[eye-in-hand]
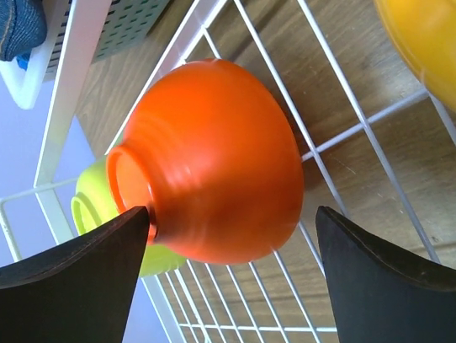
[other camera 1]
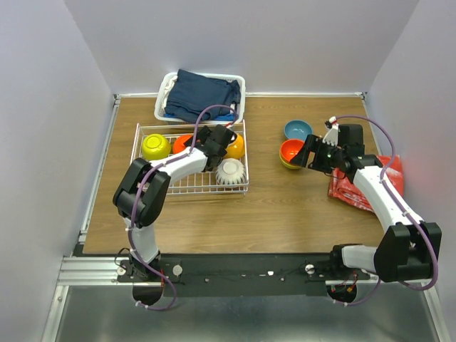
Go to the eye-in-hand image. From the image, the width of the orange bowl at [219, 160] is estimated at 99 mm.
